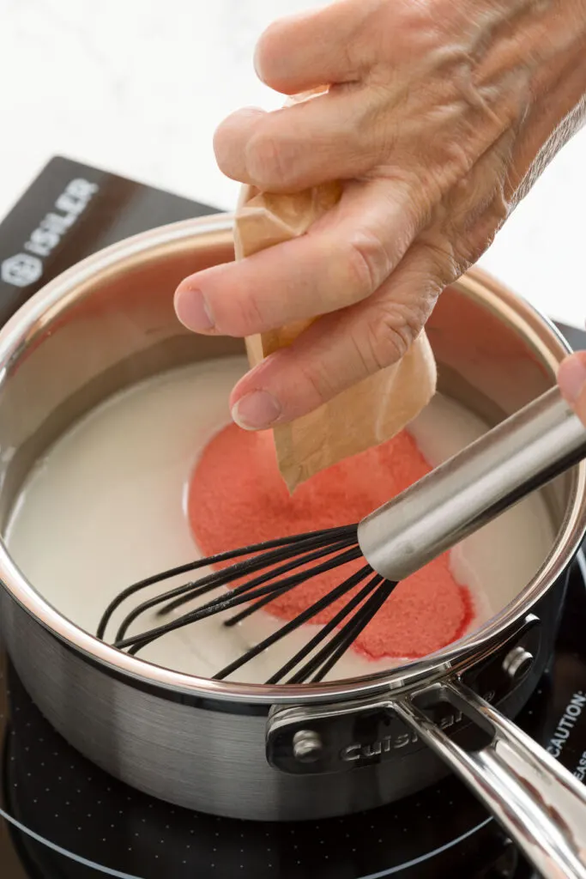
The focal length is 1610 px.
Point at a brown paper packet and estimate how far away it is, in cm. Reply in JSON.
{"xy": [356, 403], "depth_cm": 49.6}
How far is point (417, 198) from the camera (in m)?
0.441
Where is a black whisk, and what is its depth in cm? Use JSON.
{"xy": [261, 593], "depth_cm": 49.1}
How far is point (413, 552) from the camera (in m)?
0.437
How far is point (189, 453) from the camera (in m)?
0.616
